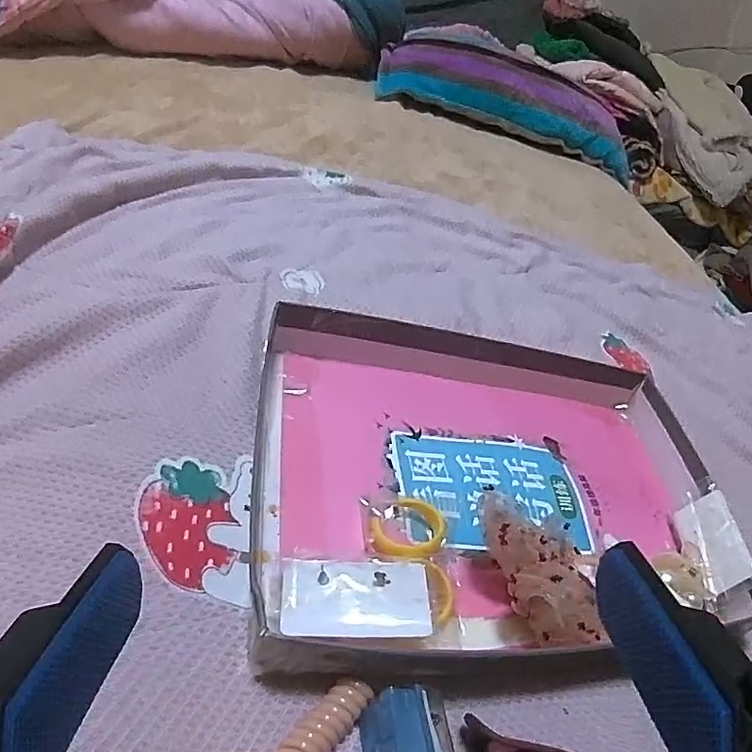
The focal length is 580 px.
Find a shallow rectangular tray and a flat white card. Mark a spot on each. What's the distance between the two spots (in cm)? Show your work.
Shallow rectangular tray: pixel (461, 347), depth ≈ 40.4 cm
Flat white card: pixel (357, 596), depth ≈ 24.1 cm
Difference in the image plane ≈ 14.0 cm
Depth difference = 40.4 - 24.1 = 16.3 cm
Straight-line distance = √(difference in the image plane² + depth difference²) = √(14.0² + 16.3²) = 21.5 cm
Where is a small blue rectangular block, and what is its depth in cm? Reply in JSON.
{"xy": [404, 743], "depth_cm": 18.8}
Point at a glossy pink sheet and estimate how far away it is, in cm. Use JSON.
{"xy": [329, 434], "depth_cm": 34.1}
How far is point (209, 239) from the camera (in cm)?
44.9
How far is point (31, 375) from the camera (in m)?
0.293
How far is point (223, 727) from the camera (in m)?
0.200
